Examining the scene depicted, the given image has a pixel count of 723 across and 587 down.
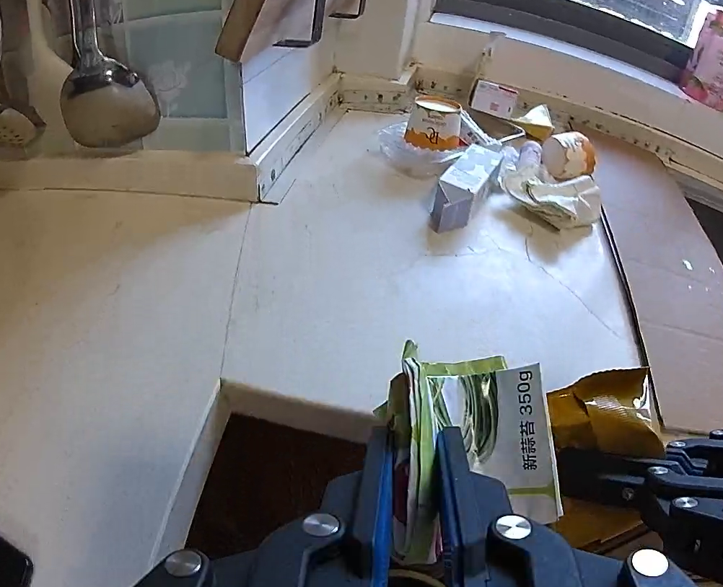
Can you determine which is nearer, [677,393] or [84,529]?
[84,529]

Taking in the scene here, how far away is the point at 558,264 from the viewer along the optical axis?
360 millimetres

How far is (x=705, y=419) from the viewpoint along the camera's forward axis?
242mm

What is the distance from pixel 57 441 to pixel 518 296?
13.60 inches

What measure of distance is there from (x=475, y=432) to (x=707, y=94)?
76.1 cm

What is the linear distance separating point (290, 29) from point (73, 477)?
355 millimetres

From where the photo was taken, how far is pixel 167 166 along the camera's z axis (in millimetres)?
383

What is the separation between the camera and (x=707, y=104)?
0.531 m

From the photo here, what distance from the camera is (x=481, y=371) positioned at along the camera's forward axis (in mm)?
147

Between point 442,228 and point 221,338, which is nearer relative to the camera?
point 221,338

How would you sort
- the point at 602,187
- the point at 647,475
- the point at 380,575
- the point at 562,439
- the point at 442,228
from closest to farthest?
the point at 380,575, the point at 647,475, the point at 562,439, the point at 442,228, the point at 602,187

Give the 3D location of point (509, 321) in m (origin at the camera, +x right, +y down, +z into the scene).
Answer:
(0.107, 0.019, 0.309)

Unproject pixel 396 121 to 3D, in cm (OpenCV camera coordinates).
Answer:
(4.1, -22.2, 54.1)

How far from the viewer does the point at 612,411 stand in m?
0.135

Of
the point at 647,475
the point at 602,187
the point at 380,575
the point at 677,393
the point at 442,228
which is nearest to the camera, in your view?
the point at 380,575

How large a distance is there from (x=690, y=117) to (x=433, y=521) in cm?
76.1

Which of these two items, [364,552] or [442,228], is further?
[442,228]

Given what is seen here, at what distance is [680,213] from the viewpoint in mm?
445

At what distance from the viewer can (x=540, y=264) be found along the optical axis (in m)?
0.357

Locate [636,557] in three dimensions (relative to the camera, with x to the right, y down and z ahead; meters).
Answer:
(0.048, 0.047, 0.058)

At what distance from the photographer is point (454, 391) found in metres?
0.146

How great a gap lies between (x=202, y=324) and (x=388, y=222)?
18.0 centimetres

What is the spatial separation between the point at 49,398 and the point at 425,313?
0.274 meters
